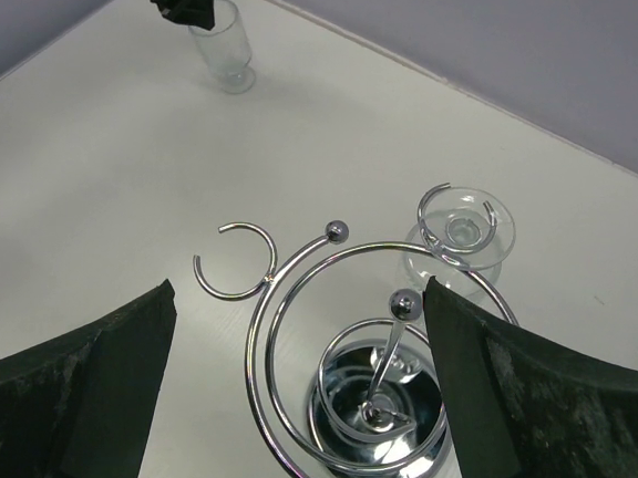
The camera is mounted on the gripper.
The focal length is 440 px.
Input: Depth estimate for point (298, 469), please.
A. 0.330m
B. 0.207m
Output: B.
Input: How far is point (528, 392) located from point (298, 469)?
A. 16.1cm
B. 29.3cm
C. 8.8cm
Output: A.
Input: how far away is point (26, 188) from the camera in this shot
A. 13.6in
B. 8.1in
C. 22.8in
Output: C.
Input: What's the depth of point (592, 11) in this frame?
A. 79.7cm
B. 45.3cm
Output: B.
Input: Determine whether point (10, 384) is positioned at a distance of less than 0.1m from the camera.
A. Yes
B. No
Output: A.
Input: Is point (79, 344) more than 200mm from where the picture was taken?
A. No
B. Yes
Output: A.
